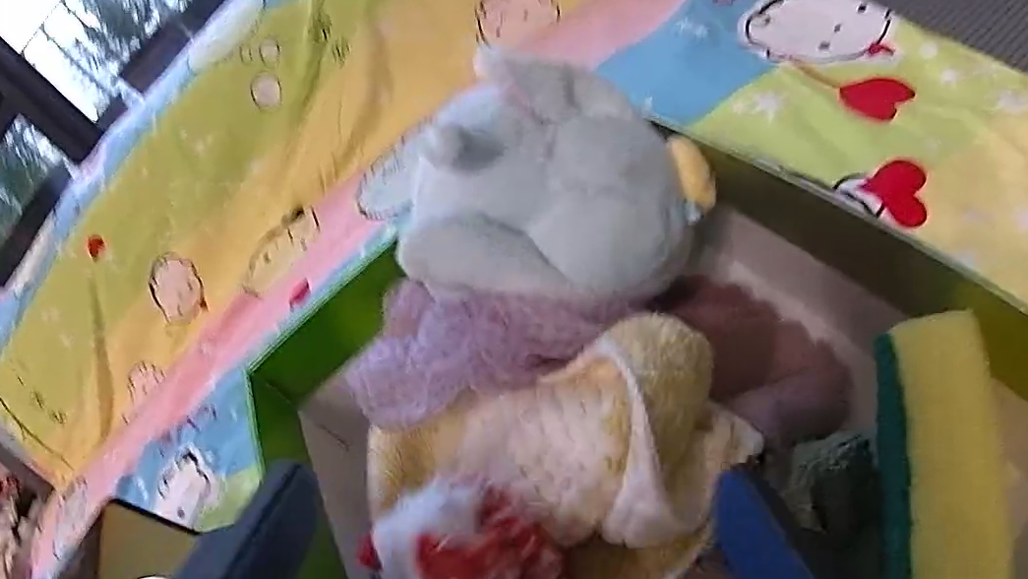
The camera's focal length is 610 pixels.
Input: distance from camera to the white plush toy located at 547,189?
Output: 18.9 cm
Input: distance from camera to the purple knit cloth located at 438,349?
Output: 19.2 cm
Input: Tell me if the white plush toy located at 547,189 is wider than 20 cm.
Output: no
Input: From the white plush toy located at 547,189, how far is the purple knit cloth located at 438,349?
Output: 6.1 cm
